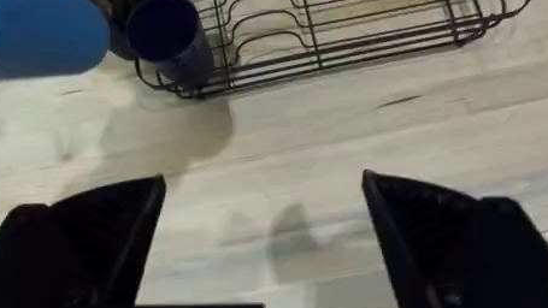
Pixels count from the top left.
**How far is the spot at pixel (346,102) from me, looking through this camera?**
About 0.520 meters.

**Of the bright blue cup at (0,13) and the rack at (348,16), which one is farther from the camera?**
The rack.

**In this image, is the spot at pixel (168,39) over 0.6 meters away from the camera? (Y/N)**
N.

**which is deeper the spot at pixel (429,5) or the spot at pixel (151,22)**
The spot at pixel (429,5).

**The spot at pixel (72,86) is how far from the camera?**
About 0.555 meters.

